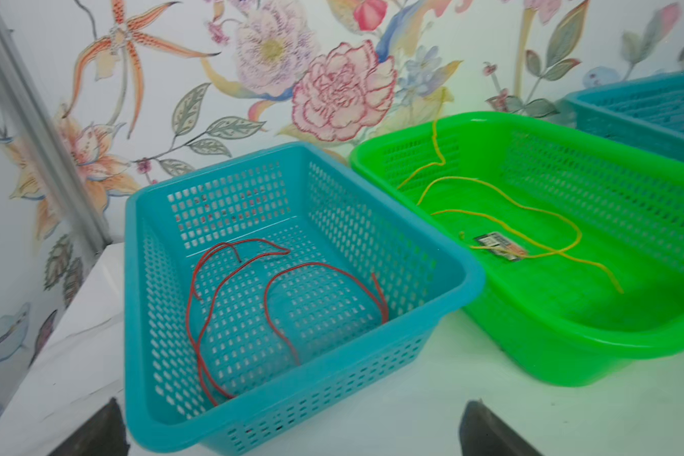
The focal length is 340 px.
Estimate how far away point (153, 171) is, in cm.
55.6
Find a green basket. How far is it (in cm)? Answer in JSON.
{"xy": [683, 229], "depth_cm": 32.8}
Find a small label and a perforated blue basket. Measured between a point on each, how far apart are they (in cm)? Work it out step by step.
Small label: at (510, 250), depth ≈ 40.3 cm
Perforated blue basket: at (283, 195), depth ≈ 52.1 cm
Difference across the image ≈ 28.1 cm
Depth difference = 52.1 - 40.3 = 11.8 cm
Total distance = sqrt(difference across the image^2 + depth difference^2) = sqrt(28.1^2 + 11.8^2) = 30.5 cm
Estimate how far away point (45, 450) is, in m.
0.301
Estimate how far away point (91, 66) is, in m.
0.471
